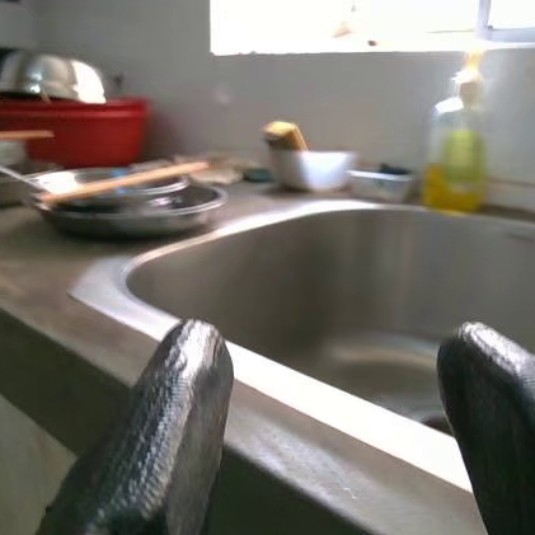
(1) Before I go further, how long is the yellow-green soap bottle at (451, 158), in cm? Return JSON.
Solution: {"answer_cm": 19.8}
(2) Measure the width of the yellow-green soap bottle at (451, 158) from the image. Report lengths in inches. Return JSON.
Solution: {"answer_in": 2.4}
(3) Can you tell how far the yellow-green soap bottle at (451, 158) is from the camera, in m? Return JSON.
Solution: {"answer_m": 0.621}
